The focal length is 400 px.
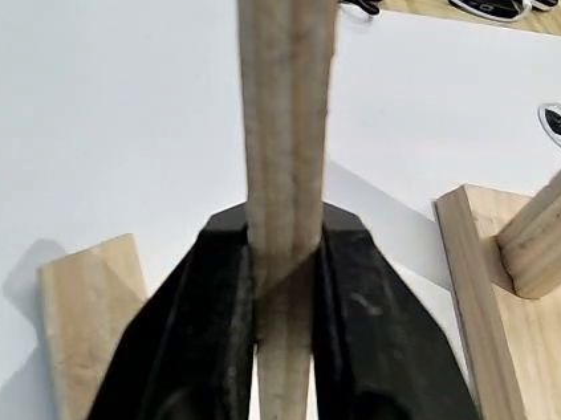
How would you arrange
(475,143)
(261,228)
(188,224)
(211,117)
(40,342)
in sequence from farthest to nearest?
(475,143) > (211,117) > (188,224) > (40,342) > (261,228)

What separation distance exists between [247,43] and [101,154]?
17.7cm

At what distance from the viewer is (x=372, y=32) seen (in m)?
0.332

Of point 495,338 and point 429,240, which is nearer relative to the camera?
point 495,338

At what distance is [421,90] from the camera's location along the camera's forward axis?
31.6cm

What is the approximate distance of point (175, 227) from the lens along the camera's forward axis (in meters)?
0.199

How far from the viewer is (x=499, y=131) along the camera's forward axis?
0.324 meters

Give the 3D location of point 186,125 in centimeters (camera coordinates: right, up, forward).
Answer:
(-5.4, 4.9, 22.8)

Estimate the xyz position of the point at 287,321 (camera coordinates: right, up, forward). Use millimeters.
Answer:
(1, -22, 78)

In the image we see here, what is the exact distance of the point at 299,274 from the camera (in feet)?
0.236

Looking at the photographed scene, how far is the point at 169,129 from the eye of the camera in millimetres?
224

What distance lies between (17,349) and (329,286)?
0.485ft

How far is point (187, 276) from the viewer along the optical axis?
6.8cm

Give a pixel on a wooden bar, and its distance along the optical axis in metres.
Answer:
[288, 33], 0.046 metres

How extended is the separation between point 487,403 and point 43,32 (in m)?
0.307

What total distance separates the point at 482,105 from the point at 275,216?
1.089 feet

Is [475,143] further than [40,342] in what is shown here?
Yes

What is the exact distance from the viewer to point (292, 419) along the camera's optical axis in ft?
0.323
